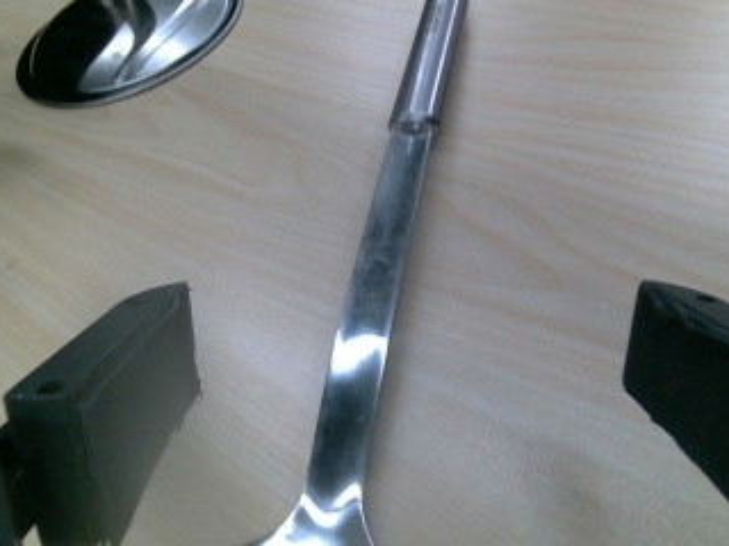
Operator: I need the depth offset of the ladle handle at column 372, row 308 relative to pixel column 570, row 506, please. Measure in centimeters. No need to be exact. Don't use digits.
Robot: four centimetres
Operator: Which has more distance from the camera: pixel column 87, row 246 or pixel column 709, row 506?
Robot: pixel column 87, row 246
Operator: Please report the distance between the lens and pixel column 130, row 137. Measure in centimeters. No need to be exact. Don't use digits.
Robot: twenty-five centimetres
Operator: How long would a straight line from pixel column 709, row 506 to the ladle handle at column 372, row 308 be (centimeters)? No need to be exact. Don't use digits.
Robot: ten centimetres
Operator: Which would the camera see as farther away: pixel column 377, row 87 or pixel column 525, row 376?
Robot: pixel column 377, row 87
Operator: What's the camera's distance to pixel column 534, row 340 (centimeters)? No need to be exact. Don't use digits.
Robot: fifteen centimetres
